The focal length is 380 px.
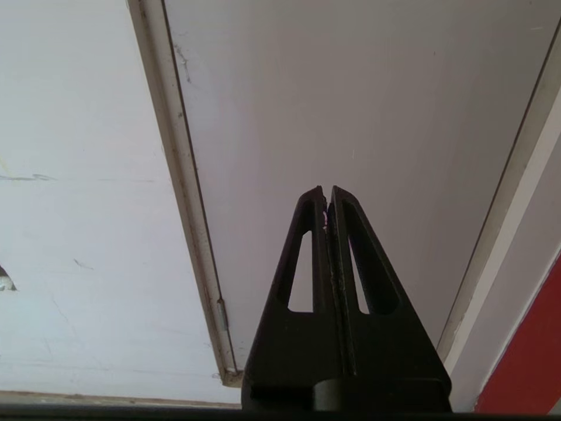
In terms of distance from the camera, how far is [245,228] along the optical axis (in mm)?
713

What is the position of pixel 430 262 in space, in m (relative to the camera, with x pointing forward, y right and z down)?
(0.720, 0.288, 0.100)

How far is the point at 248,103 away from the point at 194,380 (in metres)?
0.790

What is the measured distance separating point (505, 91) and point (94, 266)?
0.780 meters

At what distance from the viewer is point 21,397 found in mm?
1173

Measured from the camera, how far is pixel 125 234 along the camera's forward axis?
713mm

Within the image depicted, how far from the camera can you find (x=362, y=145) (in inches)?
23.11

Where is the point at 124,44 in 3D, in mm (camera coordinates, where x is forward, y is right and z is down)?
(505, -202, -215)

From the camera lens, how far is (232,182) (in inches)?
25.69

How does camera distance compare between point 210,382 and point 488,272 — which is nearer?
point 488,272

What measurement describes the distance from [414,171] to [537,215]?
207mm

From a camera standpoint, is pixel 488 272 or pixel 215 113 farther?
pixel 488 272

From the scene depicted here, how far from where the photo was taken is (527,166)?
0.571 meters

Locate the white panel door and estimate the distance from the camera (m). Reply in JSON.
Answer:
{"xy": [356, 117], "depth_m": 0.560}

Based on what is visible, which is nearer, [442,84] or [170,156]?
[442,84]

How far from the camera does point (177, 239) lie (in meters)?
0.706

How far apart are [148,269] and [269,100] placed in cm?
42.5

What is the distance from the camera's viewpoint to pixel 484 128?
0.551 metres
